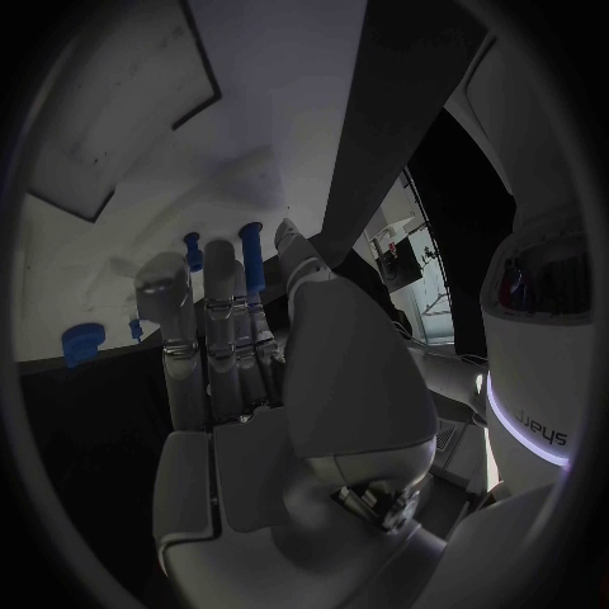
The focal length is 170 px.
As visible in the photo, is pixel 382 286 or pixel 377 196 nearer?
pixel 377 196

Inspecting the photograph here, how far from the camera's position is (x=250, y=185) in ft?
0.319

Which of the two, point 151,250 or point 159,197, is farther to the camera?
point 151,250

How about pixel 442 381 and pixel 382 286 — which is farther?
pixel 382 286

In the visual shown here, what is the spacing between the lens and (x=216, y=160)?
0.068 m

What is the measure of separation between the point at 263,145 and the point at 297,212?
8.6 centimetres

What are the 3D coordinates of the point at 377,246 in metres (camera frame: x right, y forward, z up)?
(0.756, 1.538, 0.450)

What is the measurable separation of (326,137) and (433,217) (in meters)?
1.481

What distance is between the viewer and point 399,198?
1.357 metres

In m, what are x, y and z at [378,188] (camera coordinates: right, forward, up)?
(0.100, 0.185, 0.118)

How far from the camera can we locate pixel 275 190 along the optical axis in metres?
0.114

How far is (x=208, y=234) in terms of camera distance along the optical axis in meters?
0.117

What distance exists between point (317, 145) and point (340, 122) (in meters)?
0.019

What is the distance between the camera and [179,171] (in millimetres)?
61

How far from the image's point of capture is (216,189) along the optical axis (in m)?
0.085

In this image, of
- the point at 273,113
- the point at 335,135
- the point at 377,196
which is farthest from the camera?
the point at 377,196

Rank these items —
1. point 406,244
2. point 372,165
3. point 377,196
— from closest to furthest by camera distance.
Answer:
point 372,165 → point 377,196 → point 406,244

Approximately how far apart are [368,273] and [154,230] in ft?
4.979

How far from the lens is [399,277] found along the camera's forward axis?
60.88 inches

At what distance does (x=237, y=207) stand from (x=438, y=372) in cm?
55.1

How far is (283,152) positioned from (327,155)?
0.120 feet

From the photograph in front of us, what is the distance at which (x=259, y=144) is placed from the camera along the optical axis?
7.2 centimetres

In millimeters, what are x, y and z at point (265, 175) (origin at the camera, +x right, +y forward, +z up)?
(-21, 96, 65)
